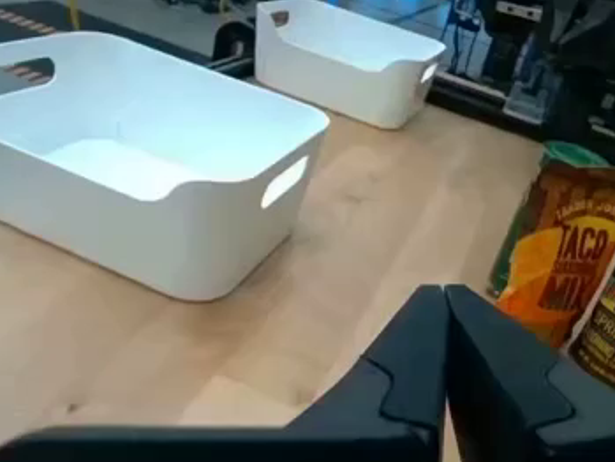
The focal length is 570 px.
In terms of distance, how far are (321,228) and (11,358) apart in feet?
0.674

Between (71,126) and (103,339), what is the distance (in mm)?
203

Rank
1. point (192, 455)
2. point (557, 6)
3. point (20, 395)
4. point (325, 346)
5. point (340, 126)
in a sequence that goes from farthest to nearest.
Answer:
1. point (340, 126)
2. point (557, 6)
3. point (325, 346)
4. point (20, 395)
5. point (192, 455)

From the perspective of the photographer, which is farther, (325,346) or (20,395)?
(325,346)

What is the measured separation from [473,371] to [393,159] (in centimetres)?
47.5

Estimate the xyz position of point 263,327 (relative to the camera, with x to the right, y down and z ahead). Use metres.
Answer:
(-0.022, 0.051, 0.312)

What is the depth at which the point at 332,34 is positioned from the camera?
70.8cm

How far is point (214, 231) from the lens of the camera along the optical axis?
0.291 metres

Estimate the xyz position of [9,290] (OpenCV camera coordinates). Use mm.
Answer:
(-146, 29, 304)

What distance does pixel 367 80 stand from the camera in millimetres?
583

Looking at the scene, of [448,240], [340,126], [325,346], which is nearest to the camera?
[325,346]

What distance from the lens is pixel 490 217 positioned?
47.3 cm

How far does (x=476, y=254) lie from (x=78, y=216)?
0.267 meters

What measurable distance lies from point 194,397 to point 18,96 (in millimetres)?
236

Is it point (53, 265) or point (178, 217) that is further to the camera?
point (53, 265)

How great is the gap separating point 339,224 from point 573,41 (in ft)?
0.833

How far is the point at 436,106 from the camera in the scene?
2.311ft

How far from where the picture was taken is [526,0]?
526mm

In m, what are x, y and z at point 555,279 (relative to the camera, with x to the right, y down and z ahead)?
(0.140, 0.027, 0.306)

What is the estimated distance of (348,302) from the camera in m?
0.343

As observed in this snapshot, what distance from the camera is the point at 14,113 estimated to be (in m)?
0.383

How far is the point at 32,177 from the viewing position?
0.315 metres

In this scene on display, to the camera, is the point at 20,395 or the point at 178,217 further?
the point at 178,217
